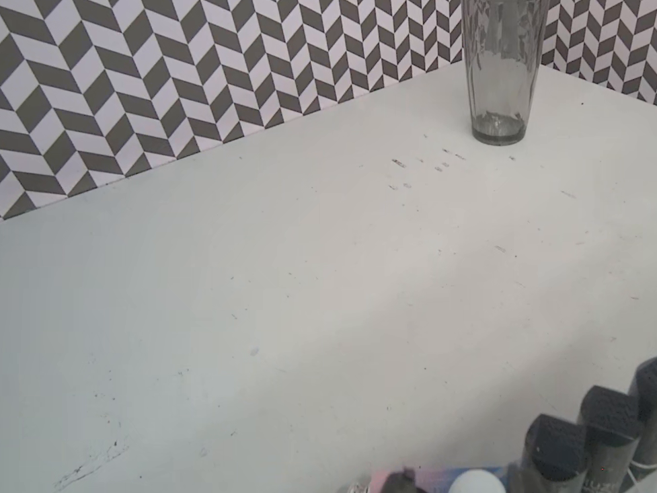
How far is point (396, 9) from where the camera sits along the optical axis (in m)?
0.563

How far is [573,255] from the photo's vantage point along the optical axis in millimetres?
314

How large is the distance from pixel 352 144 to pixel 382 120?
6.1cm

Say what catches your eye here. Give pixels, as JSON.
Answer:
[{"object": "pink tube", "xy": [431, 475]}]

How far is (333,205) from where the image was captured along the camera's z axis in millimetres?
414

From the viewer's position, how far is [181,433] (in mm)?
285

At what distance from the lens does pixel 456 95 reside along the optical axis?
54.4 centimetres

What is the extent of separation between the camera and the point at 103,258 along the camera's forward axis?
0.417 meters

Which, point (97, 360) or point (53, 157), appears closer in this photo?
point (97, 360)

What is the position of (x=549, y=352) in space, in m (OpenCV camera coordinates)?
(0.139, 0.063, 0.262)

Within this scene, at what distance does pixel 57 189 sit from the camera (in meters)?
0.505

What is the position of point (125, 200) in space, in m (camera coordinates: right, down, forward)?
(-0.177, -0.041, 0.478)

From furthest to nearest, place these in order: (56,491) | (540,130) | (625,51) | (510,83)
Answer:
(625,51) → (540,130) → (510,83) → (56,491)

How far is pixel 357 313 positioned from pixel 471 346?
8.1cm

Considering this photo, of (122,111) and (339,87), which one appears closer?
(122,111)

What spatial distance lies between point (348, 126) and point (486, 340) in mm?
313

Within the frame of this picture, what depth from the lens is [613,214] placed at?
0.338 m

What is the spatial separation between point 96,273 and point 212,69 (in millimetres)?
225
